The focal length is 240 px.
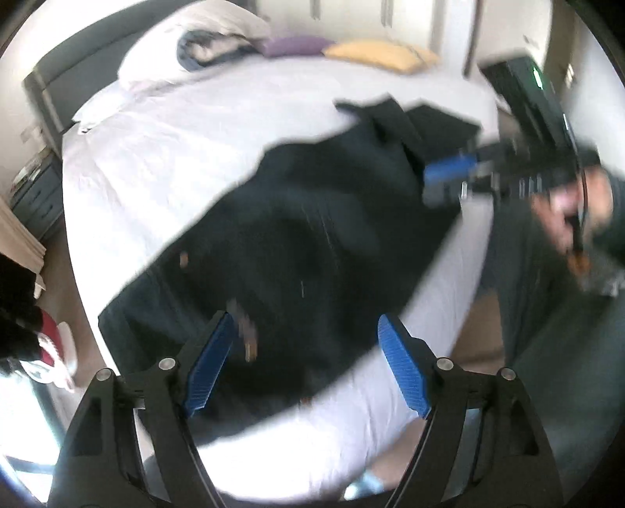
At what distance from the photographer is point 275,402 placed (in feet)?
0.521

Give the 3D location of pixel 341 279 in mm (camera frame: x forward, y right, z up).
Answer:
(212, 32, -22)

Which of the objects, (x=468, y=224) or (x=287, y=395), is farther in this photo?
(x=468, y=224)

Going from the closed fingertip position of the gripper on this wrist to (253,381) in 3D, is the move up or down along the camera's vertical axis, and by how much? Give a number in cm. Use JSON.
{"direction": "down", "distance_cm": 6.3}

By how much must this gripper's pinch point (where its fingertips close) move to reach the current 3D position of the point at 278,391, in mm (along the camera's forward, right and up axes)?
(32, -20, -70)

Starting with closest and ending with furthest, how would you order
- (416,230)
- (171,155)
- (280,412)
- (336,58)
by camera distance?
(280,412)
(416,230)
(171,155)
(336,58)

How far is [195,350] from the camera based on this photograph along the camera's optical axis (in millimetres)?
81

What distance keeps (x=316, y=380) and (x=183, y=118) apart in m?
0.651

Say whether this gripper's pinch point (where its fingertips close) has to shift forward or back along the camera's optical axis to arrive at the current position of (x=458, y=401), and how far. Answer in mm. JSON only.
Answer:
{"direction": "back", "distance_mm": 77}

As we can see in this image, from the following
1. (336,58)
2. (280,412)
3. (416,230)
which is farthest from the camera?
(336,58)

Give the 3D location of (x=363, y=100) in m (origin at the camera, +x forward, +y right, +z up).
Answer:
(0.521, 0.150, 0.396)

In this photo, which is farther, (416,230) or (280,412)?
(416,230)

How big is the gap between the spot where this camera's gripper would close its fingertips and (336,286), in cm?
8.2

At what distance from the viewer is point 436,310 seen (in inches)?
8.02

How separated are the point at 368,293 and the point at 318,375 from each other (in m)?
0.083

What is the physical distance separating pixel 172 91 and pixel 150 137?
1.439 feet

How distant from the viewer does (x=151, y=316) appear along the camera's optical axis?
0.640 ft

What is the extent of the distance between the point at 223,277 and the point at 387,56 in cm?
100.2

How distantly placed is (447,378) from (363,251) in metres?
0.173

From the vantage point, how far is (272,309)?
197 mm

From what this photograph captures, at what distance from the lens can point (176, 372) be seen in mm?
68

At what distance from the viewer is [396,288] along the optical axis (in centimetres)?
21.3

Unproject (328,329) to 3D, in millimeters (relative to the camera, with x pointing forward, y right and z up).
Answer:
(185, 19, -60)

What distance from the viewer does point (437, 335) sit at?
0.628 feet

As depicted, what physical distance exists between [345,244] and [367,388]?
0.135 meters

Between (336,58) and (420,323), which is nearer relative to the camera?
(420,323)

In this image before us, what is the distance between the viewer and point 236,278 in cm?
21.5
